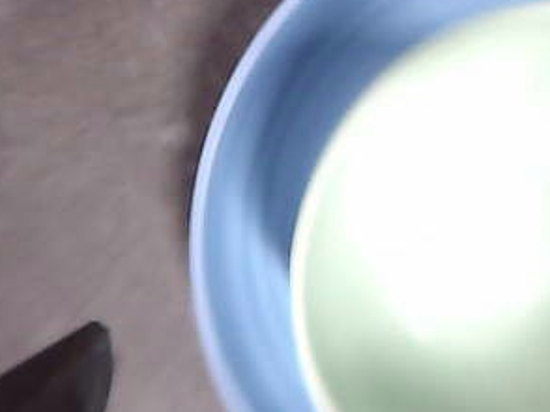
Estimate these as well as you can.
Prompt: How far is the spot at (x=429, y=115) away from the spot at (x=302, y=15), in m? Leave out the unit.
Response: 0.046

Prompt: The spot at (x=30, y=276) — depth, in m? Leave out the unit.
Response: 0.257

Prompt: Calculate the distance from the spot at (x=197, y=90) to the spot at (x=227, y=298). (Unit: m) Leave out the unit.
Response: 0.061

Prompt: How far is the spot at (x=287, y=255) located from the spot at (x=30, y=276), in m? Leave out the unit.
Response: 0.073

Prompt: What's the camera's distance to the spot at (x=227, y=298), in m? Leave out the unit.
Response: 0.246

Prompt: How far into the scene is the spot at (x=197, y=90), counting from the camera, in m? Leave out the unit.
Response: 0.252

